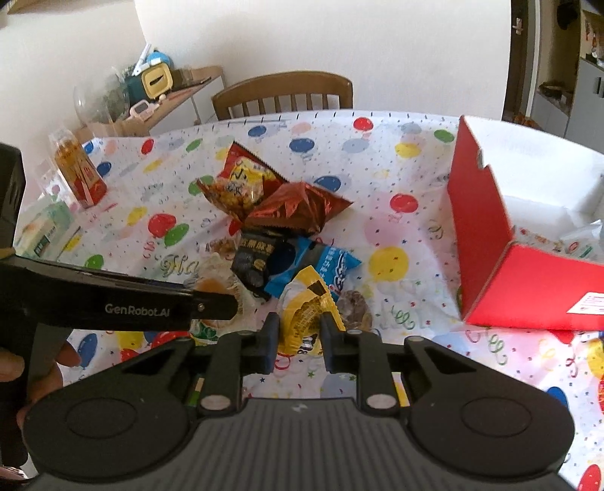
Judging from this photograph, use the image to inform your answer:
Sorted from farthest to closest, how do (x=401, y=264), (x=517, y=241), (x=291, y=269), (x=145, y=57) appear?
1. (x=145, y=57)
2. (x=401, y=264)
3. (x=291, y=269)
4. (x=517, y=241)

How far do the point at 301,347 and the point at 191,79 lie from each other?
4.292ft

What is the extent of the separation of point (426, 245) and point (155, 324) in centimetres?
25.8

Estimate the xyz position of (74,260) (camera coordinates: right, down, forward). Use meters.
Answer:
(-0.362, 0.013, 0.350)

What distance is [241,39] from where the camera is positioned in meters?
0.927

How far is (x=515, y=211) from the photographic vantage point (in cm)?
28.5

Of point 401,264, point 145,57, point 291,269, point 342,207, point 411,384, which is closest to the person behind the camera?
point 411,384

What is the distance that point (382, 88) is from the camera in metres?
1.017

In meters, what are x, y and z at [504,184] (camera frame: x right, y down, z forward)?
(0.275, -0.091, 0.296)

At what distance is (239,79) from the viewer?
1.075m

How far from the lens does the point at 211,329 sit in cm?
22.9

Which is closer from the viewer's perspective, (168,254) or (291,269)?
(291,269)

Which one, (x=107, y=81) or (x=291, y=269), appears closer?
(x=291, y=269)

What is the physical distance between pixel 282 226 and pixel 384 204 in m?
0.132

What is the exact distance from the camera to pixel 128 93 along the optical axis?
794mm

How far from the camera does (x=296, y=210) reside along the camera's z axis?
0.880 ft

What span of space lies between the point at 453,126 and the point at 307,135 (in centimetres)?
28.8

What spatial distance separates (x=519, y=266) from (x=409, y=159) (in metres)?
0.290

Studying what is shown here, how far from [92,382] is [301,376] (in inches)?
7.13

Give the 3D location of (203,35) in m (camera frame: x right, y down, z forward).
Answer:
(-0.414, -0.945, 0.910)

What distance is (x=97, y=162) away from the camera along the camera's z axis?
56.1cm

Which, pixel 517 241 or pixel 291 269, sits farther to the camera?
pixel 291 269

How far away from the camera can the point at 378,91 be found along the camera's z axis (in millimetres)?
1033
